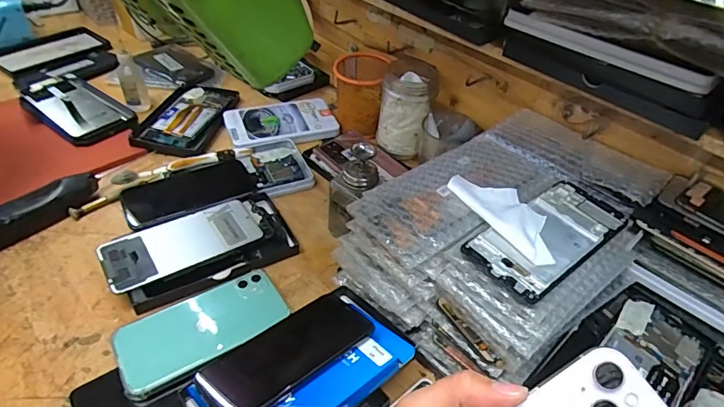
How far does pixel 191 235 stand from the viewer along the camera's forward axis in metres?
0.50

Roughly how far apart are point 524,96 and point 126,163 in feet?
1.61

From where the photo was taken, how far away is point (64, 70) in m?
0.73

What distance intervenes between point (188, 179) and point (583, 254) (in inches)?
17.52

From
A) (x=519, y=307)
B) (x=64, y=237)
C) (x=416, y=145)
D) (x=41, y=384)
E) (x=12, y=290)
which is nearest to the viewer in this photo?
(x=519, y=307)

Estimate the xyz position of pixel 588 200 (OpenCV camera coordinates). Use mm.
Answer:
(210, -3, 427)

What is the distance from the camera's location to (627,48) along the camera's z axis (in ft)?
1.21

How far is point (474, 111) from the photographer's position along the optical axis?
609 mm

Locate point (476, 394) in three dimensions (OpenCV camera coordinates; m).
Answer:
(0.059, 0.098, 0.237)

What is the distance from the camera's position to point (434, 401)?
0.803 feet

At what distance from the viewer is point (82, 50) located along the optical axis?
2.547ft

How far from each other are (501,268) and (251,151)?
39.6 cm

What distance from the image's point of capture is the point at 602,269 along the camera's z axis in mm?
390

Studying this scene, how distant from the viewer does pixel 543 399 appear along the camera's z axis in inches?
9.12

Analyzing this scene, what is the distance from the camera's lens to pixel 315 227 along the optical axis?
55.5cm

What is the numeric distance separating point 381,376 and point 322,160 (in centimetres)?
34.0

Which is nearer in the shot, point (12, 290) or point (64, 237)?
point (12, 290)

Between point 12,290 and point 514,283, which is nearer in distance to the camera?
point 514,283

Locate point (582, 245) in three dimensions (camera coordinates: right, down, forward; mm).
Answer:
(184, 35, 383)

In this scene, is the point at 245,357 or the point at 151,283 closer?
the point at 245,357

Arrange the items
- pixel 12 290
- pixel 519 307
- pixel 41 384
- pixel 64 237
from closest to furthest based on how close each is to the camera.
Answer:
pixel 519 307 → pixel 41 384 → pixel 12 290 → pixel 64 237

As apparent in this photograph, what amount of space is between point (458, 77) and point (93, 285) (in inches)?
19.09

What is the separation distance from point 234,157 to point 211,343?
0.900ft
